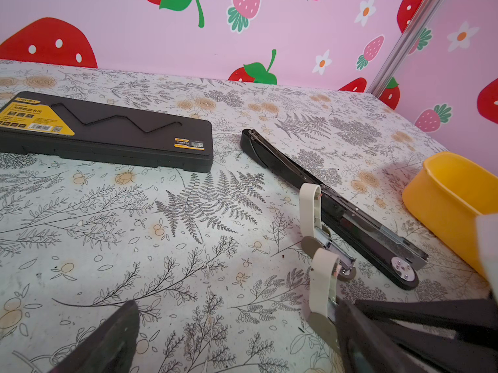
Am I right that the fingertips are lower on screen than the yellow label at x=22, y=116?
Yes

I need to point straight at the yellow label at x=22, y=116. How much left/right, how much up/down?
Left: 0.247 m, up: 0.042 m

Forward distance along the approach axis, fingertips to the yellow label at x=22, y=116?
Around 0.202 m

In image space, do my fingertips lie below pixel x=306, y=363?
No

